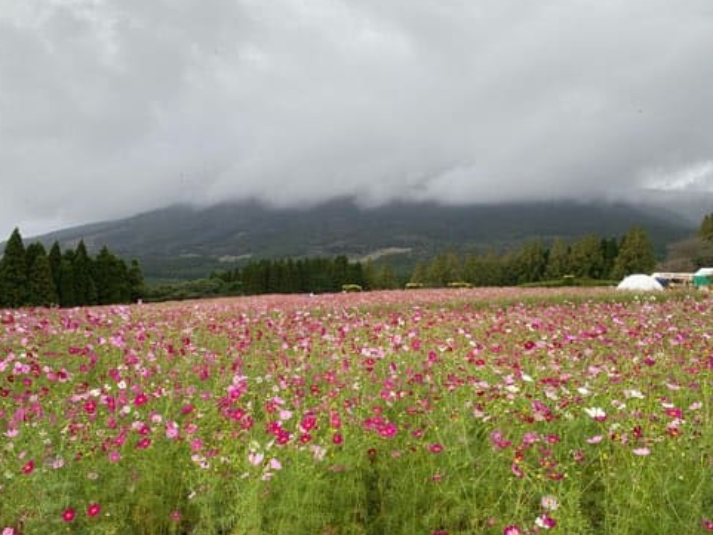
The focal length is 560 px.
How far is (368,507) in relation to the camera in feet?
11.1

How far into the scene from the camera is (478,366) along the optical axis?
4.88 m

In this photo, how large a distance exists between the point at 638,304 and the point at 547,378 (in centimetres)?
1078

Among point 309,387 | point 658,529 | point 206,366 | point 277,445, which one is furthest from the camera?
point 206,366

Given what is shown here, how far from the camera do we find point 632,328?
7432 millimetres

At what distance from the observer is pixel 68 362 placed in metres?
6.00

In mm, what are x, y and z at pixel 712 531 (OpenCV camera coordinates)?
(1685, 1251, 2531)

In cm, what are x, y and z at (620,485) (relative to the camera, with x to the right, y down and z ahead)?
(145, 120, 296)

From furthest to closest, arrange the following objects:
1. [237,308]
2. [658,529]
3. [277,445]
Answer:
[237,308]
[277,445]
[658,529]

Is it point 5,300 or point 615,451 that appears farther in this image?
point 5,300

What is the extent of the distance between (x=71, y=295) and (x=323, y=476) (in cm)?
4482

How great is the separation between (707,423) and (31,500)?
4.06 metres

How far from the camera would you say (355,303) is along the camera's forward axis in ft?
53.5

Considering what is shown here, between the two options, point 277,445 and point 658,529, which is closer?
point 658,529

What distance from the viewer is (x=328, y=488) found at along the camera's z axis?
3091mm

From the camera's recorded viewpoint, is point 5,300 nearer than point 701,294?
No

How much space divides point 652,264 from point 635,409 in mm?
76504

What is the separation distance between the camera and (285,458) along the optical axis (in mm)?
3061

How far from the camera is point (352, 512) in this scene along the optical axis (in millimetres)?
3119

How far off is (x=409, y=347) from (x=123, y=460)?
3.34m

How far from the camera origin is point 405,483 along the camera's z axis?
3181 millimetres

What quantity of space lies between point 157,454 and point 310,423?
1175 millimetres

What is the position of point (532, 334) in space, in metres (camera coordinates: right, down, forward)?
(2.45, 0.94, 7.65)
